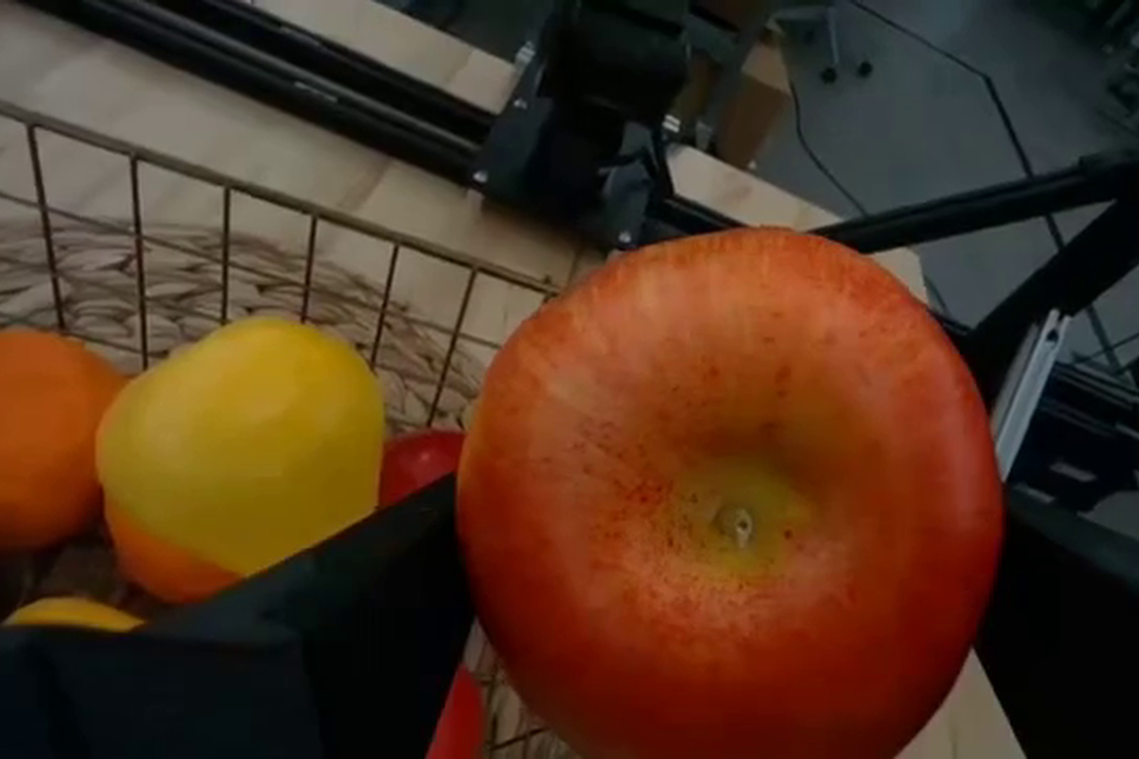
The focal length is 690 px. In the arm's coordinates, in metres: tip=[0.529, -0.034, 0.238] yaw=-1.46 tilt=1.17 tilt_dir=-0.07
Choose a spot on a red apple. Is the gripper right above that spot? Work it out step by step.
Red apple: pixel (732, 492)
Going straight down, the gripper lands at: (723, 504)
Error right in the picture ≈ -0.011 m
Error up in the picture ≈ -0.015 m
Picture right, in the arm's axes = (cos(yaw), sin(yaw)) = (cos(-1.46), sin(-1.46)) = (0.111, -0.994)
Picture up, in the arm's axes = (-sin(yaw), cos(yaw)) = (0.994, 0.111)
Move = error right × picture right + error up × picture up = -0.011 × (0.111, -0.994) + (-0.015) × (0.994, 0.111) = (-0.016, 0.009) m
Target = tip + move = (0.529, -0.034) + (-0.016, 0.009) = (0.513, -0.025) m
Length of the move = √((-0.016)² + 0.009²) = 0.018 m
Lined up (within 0.02 m)? 0.018 < 0.02, so yes
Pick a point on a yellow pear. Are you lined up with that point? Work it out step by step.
Yellow pear: pixel (241, 431)
Going straight down, the gripper lands at: (723, 504)
Error right in the picture ≈ -0.096 m
Error up in the picture ≈ 0.058 m
Picture right, in the arm's axes = (cos(yaw), sin(yaw)) = (cos(-1.46), sin(-1.46)) = (0.111, -0.994)
Picture up, in the arm's axes = (-sin(yaw), cos(yaw)) = (0.994, 0.111)
Move = error right × picture right + error up × picture up = -0.096 × (0.111, -0.994) + 0.058 × (0.994, 0.111) = (0.047, 0.102) m
Target = tip + move = (0.529, -0.034) + (0.047, 0.102) = (0.576, 0.068) m
Length of the move = √(0.047² + 0.102²) = 0.112 m
Lined up (within 0.02 m)? 0.112 ≥ 0.02, so no
